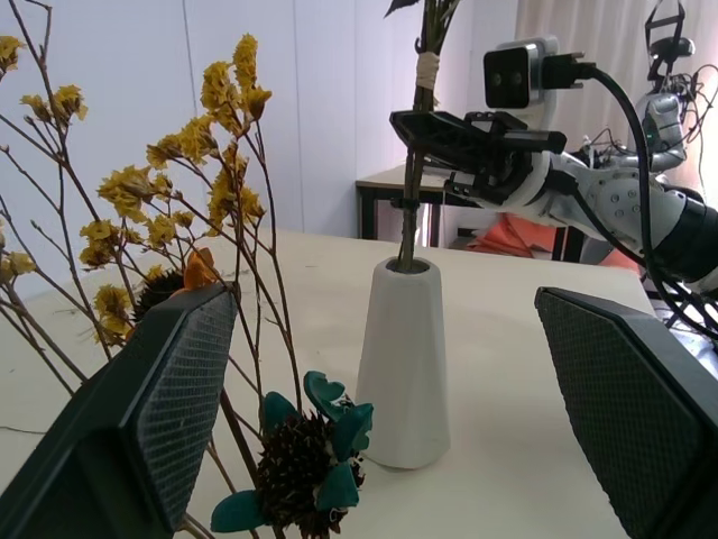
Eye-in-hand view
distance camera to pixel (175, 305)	8.1 centimetres
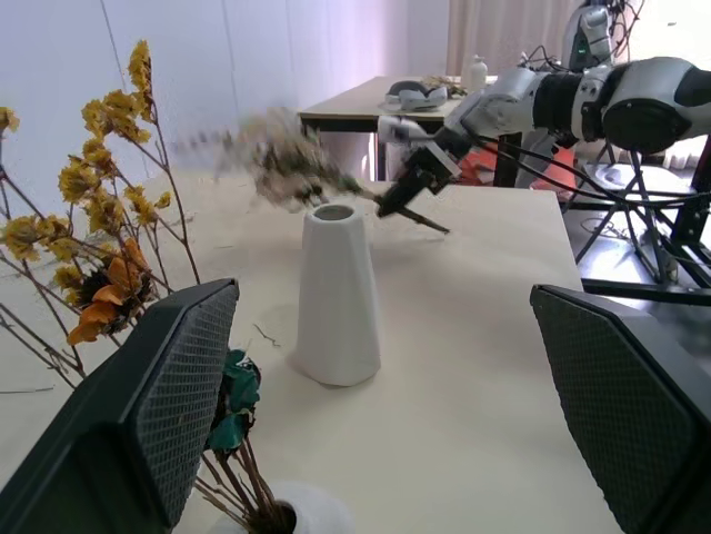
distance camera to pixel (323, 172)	49.1 centimetres
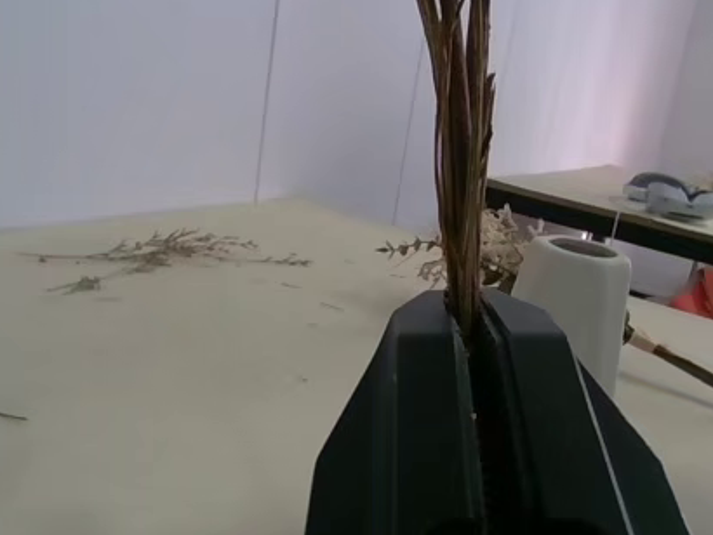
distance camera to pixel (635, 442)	6.6 centimetres
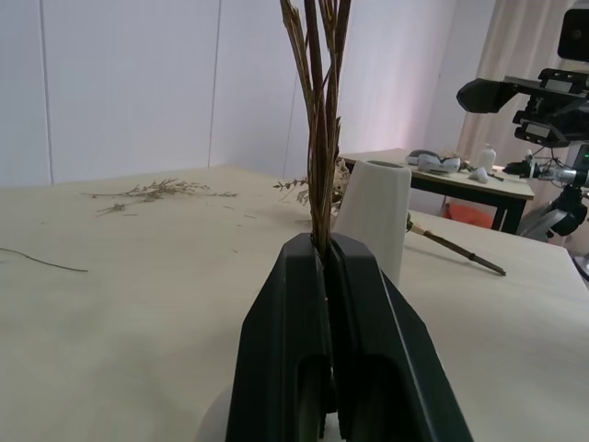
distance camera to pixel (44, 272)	34.5 centimetres
